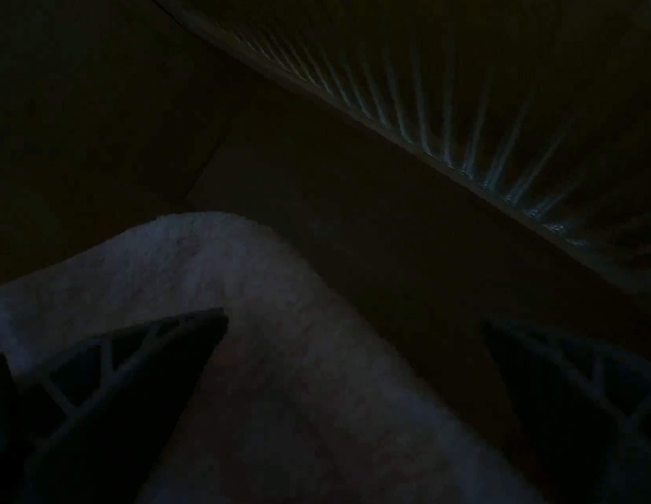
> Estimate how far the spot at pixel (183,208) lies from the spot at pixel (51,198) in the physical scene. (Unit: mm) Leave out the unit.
155
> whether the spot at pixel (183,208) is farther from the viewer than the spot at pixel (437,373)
Yes.
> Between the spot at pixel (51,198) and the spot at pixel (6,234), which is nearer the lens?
spot at pixel (6,234)
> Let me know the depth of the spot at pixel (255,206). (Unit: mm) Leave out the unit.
379
